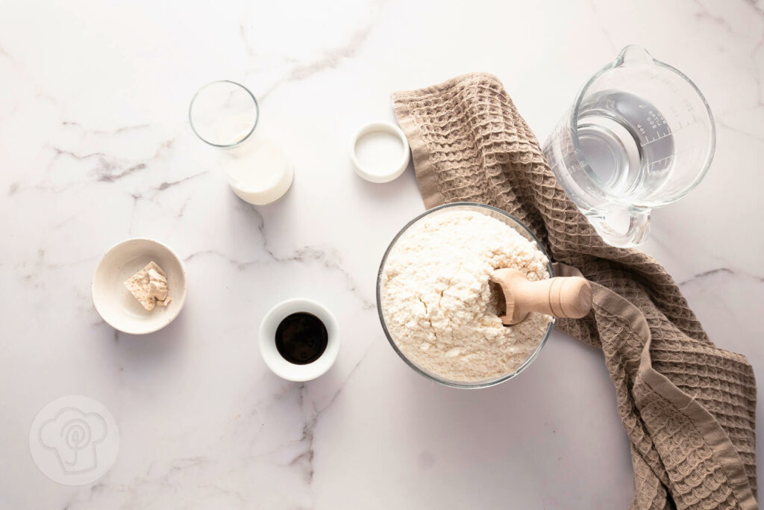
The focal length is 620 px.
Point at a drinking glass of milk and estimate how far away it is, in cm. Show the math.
Location: (231, 131)
Endpoints: (205, 86), (277, 198)
Span in the image = √((277 - 205)² + (198 - 86)²) = 133 px
True span ≈ 12.8 cm
Depth = focal length · true span / span in the image = 620 · 12.8 / 133 = 59.7 cm
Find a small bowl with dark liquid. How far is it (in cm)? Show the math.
Location: (298, 340)
Endpoints: (295, 299), (304, 380)
Span in the image = √((304 - 295)² + (380 - 299)²) = 81 px
True span ≈ 8.1 cm
Depth = focal length · true span / span in the image = 620 · 8.1 / 81 = 62.0 cm
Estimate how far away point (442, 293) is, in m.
0.509
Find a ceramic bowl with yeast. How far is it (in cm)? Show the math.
Location: (122, 297)
Endpoints: (112, 326), (162, 244)
Span in the image = √((162 - 112)² + (326 - 244)²) = 96 px
True span ≈ 9.8 cm
Depth = focal length · true span / span in the image = 620 · 9.8 / 96 = 63.3 cm
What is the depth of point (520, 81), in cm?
66.6
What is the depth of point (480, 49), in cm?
67.0
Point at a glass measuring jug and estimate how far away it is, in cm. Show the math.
Location: (631, 145)
Endpoints: (596, 227), (666, 65)
Span in the image = √((666 - 596)² + (227 - 65)²) = 176 px
True span ≈ 17.0 cm
Depth = focal length · true span / span in the image = 620 · 17.0 / 176 = 59.9 cm
